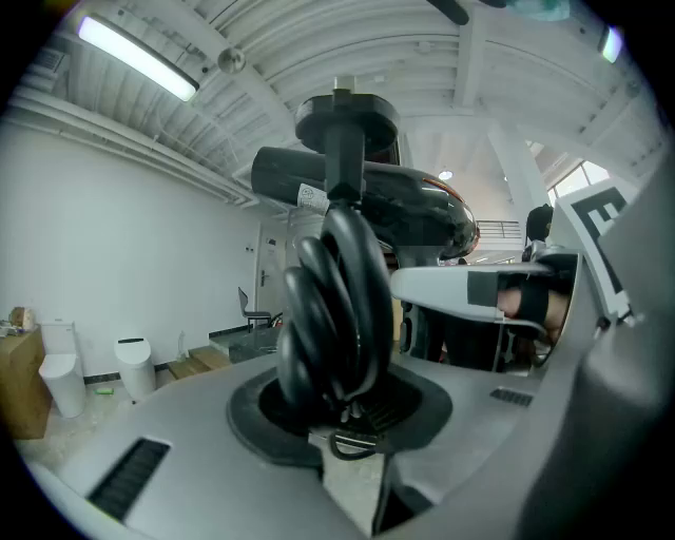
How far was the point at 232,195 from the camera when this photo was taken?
2.194 meters

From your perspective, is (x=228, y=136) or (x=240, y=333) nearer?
(x=228, y=136)

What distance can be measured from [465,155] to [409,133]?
0.770 meters

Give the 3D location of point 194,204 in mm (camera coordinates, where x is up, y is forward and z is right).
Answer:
(952, 1746, -2033)

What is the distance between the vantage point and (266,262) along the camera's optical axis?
3.147 metres

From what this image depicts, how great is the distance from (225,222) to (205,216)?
0.359m

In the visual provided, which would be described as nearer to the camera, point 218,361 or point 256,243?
point 218,361

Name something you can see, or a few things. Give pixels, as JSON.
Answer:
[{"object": "bundled cord", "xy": [331, 315]}, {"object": "plug", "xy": [347, 121]}]

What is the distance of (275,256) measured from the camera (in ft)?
11.180

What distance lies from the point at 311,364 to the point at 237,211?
10.359 ft

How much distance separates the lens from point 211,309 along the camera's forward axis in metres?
2.052

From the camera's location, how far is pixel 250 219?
2.742 metres

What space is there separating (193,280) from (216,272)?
39.2 centimetres

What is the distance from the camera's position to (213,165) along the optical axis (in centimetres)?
170.7

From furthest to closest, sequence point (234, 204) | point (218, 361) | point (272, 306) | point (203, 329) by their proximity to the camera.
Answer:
point (272, 306) → point (234, 204) → point (203, 329) → point (218, 361)

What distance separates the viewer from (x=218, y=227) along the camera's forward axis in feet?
7.098

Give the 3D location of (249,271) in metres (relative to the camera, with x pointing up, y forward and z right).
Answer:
(-0.025, 2.764, -1.620)

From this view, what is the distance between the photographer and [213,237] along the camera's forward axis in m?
2.086
